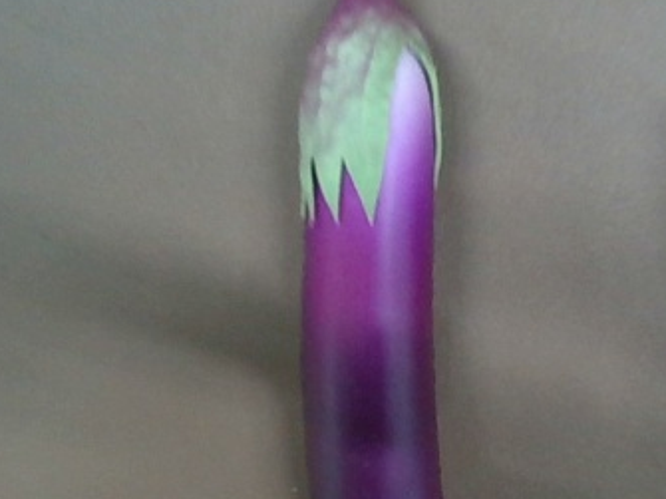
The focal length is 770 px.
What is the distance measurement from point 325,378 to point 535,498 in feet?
0.300

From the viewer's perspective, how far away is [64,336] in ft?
0.839

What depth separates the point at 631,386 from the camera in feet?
0.776

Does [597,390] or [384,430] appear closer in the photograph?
[384,430]

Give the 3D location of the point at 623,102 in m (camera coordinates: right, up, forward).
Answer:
(0.084, 0.043, 0.217)

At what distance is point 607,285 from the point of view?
23.0cm

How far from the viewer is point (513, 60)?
219 millimetres

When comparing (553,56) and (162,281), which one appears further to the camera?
(162,281)

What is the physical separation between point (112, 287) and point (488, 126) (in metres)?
0.126

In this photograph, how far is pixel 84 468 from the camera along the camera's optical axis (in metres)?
0.266

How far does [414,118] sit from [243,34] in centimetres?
6.2

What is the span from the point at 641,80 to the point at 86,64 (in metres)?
0.159

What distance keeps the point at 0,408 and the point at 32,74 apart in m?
0.108

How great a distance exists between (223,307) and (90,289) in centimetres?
4.1

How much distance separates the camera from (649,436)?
0.240 m

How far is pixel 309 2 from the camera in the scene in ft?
0.732

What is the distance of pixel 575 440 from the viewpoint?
9.57 inches

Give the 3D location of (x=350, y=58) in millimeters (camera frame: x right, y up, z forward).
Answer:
(5, 47, 194)

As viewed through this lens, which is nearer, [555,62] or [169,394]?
[555,62]

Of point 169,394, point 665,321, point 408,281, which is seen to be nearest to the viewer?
point 408,281

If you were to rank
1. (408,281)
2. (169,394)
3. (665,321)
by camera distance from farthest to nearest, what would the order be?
(169,394), (665,321), (408,281)

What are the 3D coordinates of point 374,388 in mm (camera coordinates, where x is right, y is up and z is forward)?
(12, -39, 212)

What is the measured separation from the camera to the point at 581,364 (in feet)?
0.777
